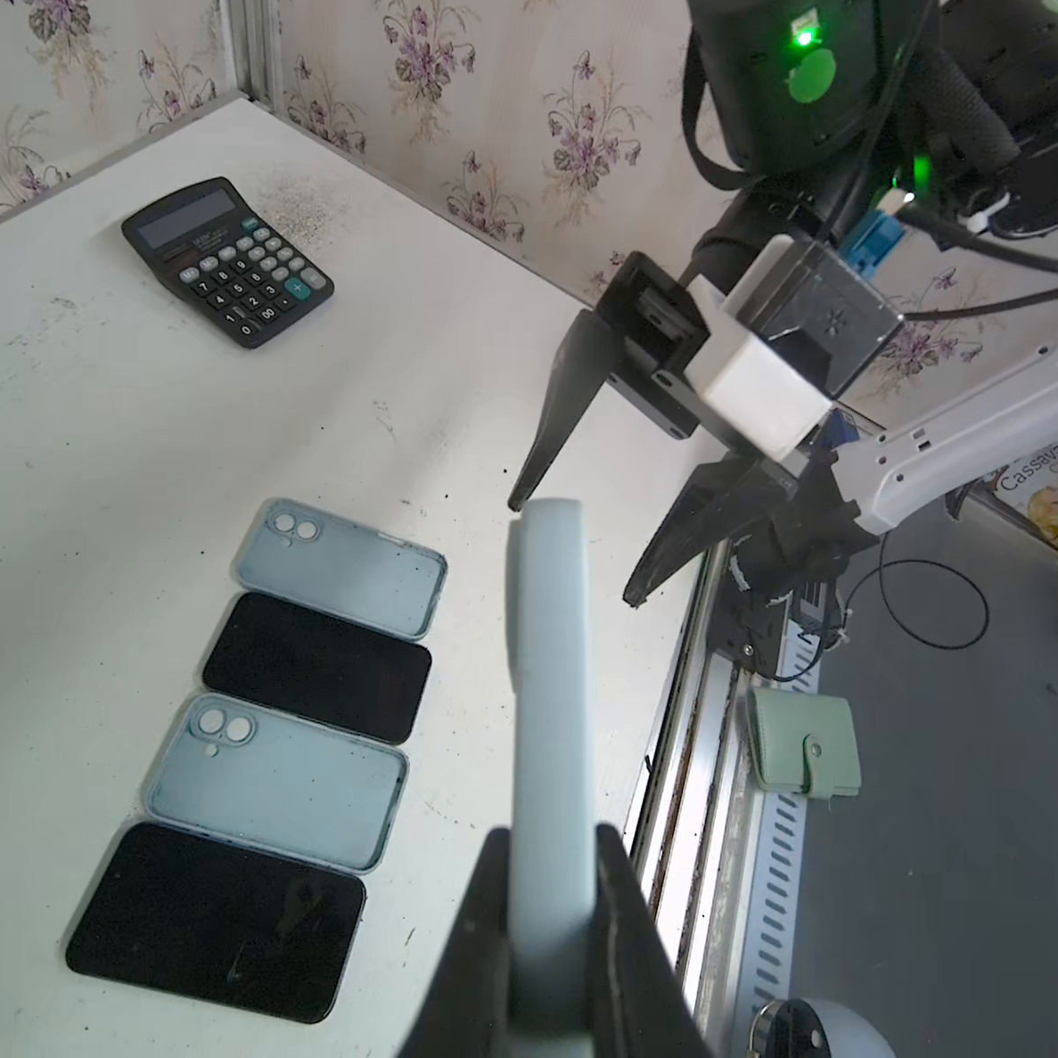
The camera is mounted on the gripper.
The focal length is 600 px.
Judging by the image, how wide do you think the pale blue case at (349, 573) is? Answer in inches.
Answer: About 2.9 in
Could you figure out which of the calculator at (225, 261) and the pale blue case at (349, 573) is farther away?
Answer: The calculator
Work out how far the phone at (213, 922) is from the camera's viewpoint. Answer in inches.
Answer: About 13.8 in
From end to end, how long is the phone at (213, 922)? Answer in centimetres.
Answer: About 14.6 cm
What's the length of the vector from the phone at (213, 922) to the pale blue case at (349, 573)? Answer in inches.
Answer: About 8.8 in
